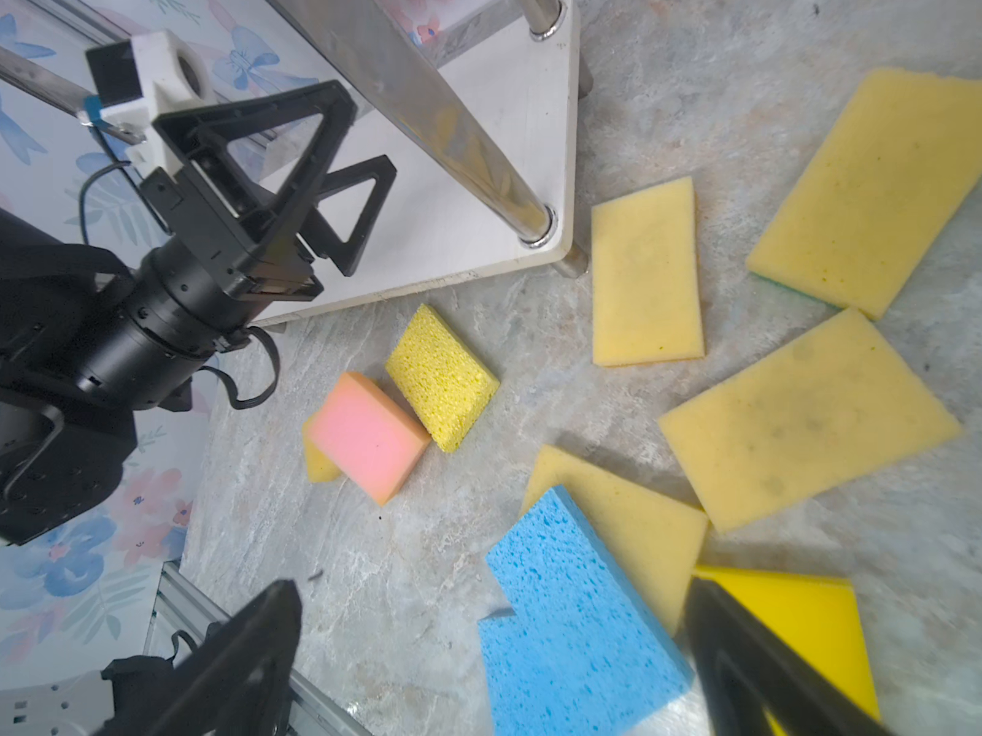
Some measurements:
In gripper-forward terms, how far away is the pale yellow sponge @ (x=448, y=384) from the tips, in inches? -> Around 10.5 inches
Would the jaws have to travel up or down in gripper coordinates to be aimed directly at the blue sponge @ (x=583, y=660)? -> Down
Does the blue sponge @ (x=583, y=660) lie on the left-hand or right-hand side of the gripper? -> Right
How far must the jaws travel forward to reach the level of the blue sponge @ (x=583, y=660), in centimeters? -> Around 8.4 centimeters
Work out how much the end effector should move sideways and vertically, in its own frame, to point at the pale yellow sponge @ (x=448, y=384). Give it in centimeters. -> 3.7 centimeters left and 9.3 centimeters down
